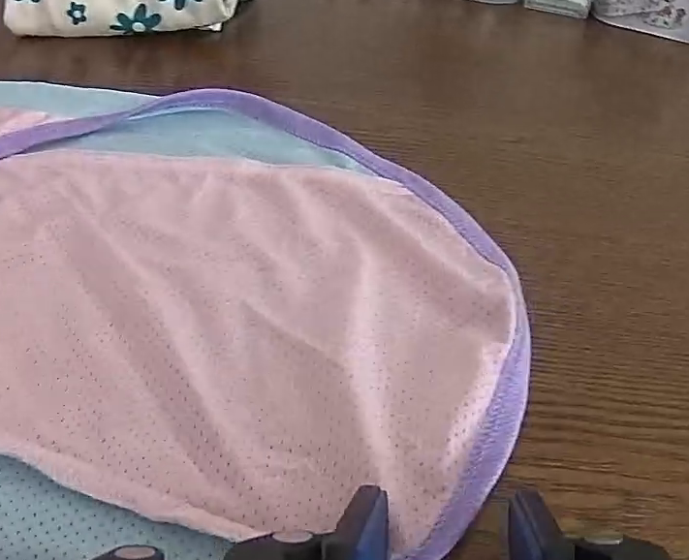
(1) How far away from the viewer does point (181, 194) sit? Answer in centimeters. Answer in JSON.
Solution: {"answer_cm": 27.9}
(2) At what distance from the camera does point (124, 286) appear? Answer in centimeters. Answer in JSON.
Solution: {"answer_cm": 23.1}
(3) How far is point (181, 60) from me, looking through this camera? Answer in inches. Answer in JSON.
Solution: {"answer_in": 16.1}
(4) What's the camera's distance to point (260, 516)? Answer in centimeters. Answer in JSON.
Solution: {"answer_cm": 16.4}
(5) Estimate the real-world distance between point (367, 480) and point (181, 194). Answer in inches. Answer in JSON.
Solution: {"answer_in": 6.0}
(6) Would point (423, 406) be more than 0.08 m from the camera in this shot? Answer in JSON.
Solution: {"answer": true}
